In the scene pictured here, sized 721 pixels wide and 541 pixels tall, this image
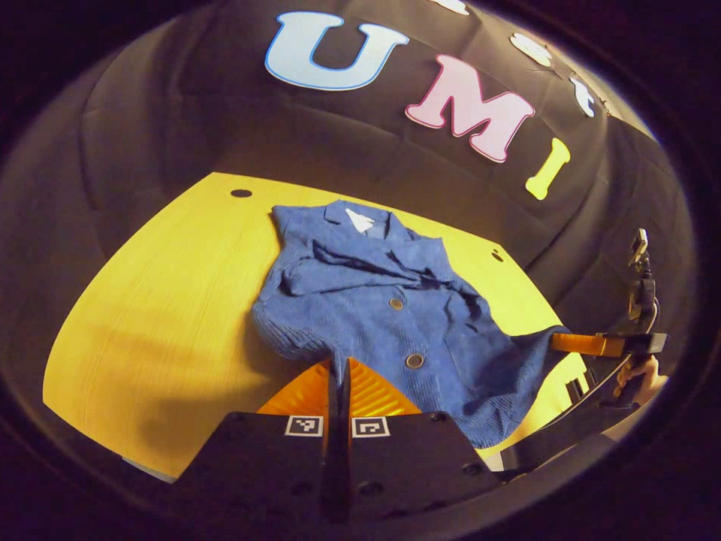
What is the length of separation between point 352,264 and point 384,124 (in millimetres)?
452

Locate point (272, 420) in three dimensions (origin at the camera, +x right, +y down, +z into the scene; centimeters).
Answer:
(-3.2, 6.4, 6.9)

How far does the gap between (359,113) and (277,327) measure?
1.918ft

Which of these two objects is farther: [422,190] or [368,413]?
[422,190]

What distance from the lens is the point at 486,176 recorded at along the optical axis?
25.65 inches

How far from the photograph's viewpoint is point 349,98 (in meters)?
0.44

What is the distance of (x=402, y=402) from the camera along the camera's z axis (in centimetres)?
9.4

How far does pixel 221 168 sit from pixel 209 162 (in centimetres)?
4.2

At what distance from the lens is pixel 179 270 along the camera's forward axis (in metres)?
0.28

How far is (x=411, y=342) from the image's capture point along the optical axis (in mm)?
271

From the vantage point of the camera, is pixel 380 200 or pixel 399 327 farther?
pixel 380 200

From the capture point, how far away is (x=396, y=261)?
42.9 cm

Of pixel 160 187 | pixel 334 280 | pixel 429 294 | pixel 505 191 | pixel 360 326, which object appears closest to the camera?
pixel 360 326

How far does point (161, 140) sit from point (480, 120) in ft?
2.92

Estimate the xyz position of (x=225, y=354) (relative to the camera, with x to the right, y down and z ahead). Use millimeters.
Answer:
(-144, 103, 215)

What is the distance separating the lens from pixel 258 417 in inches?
2.74

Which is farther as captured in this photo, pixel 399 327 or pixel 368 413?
pixel 399 327

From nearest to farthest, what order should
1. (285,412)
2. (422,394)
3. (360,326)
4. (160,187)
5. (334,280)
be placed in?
(285,412) → (422,394) → (360,326) → (334,280) → (160,187)

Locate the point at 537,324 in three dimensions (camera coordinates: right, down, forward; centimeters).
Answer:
(49.5, 16.5, 51.8)

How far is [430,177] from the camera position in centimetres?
66.7

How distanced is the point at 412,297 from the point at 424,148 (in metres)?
0.50

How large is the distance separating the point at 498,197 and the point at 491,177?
102 millimetres

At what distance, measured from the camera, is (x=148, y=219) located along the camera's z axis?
1.710ft
